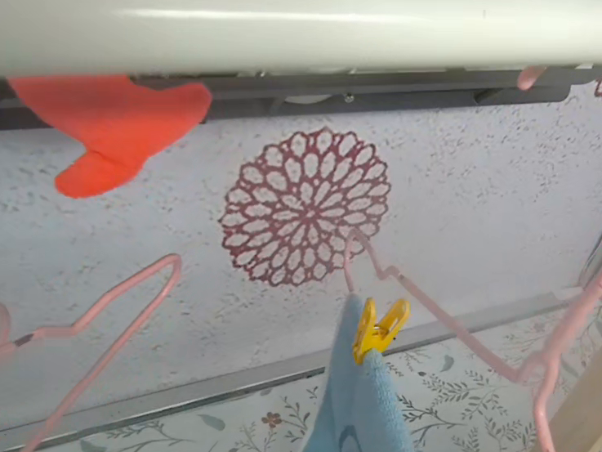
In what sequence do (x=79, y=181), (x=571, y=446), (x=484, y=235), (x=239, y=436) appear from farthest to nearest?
(x=484, y=235)
(x=239, y=436)
(x=571, y=446)
(x=79, y=181)

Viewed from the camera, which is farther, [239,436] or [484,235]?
[484,235]

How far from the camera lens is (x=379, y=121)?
49.3 centimetres

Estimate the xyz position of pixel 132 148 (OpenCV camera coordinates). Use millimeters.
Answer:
(-63, -26, 239)

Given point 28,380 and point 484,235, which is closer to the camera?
point 28,380

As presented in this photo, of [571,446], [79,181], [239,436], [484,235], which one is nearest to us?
[79,181]

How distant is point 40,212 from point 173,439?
219mm

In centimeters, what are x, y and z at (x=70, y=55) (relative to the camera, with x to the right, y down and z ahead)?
(-3.0, -2.0, 8.5)

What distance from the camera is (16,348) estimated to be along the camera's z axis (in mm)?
484

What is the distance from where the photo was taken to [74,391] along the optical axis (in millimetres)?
539

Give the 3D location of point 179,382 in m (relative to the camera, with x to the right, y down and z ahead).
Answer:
(-0.123, 0.157, 0.589)

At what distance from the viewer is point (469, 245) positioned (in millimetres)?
630

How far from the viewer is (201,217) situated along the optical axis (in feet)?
1.621

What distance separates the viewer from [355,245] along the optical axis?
0.572 meters

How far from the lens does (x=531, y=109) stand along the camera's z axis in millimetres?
543

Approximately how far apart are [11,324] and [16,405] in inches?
3.69

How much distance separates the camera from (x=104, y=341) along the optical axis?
1.746ft

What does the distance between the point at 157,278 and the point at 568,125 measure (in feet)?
1.454

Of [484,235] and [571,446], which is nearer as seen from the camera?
[571,446]

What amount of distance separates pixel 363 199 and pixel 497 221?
0.617 ft

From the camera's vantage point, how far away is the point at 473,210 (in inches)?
23.60

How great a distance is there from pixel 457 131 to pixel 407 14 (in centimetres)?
45.6

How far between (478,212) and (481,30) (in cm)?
53.1
